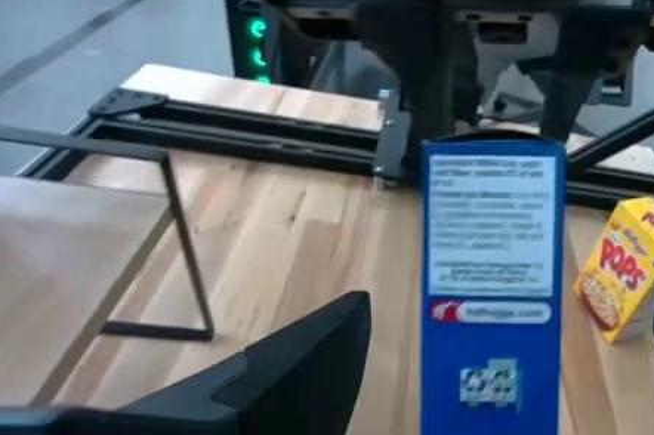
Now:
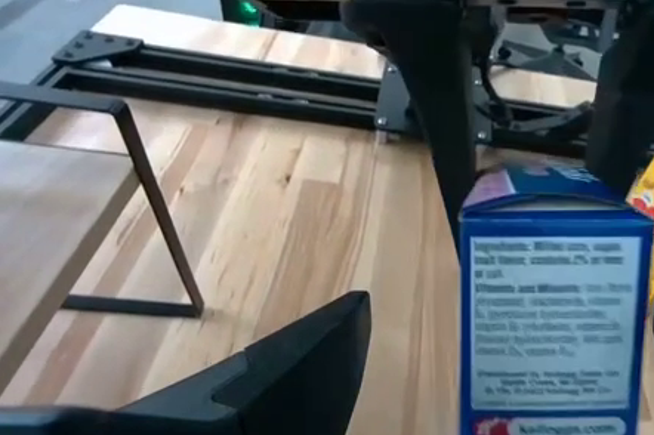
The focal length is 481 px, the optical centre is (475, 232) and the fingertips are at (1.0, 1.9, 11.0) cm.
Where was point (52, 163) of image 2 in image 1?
[99, 201]
